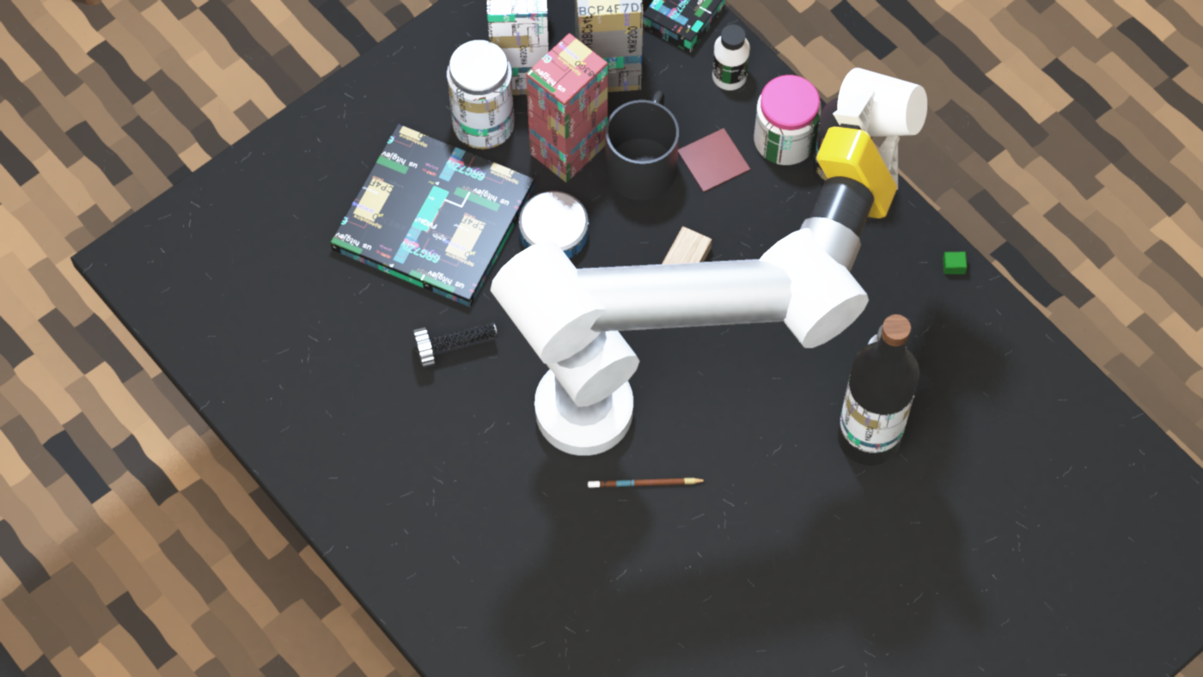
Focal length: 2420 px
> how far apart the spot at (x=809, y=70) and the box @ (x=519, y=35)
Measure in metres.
Just about 0.97 meters.
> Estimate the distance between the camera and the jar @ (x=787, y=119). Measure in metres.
That's 2.96 meters.
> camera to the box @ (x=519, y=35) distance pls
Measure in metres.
Close to 2.97 meters.
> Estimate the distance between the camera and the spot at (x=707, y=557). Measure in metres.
About 2.82 meters.
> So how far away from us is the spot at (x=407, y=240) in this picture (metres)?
Roughly 2.98 meters.
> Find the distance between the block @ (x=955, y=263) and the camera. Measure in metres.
Somewhere near 2.97 meters.
